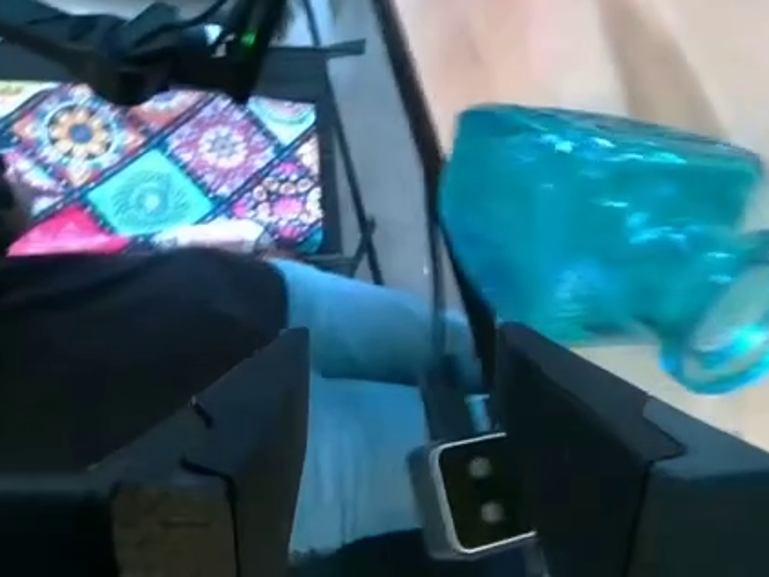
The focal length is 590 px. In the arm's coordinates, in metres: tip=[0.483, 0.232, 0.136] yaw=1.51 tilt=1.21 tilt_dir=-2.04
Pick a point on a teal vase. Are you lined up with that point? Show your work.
Teal vase: at (594, 201)
Going straight down, the gripper lands at: (764, 326)
Offset right in the image ≈ -0.033 m
Offset up in the image ≈ 0.033 m
Image right, in the arm's axes = (cos(yaw), sin(yaw)) = (cos(1.51), sin(1.51)) = (0.061, 0.998)
Image up, in the arm's axes = (-sin(yaw), cos(yaw)) = (-0.998, 0.061)
Move = offset right * image right + offset up * image up = -0.033 * (0.061, 0.998) + 0.033 * (-0.998, 0.061) = (-0.035, -0.031) m
New position = tip + move = (0.483, 0.232) + (-0.035, -0.031) = (0.448, 0.201) m
Distance to move = sqrt((-0.035)^2 + (-0.031)^2) = 0.047 m
Lined up (within 0.02 m)? 0.047 >= 0.02, so no
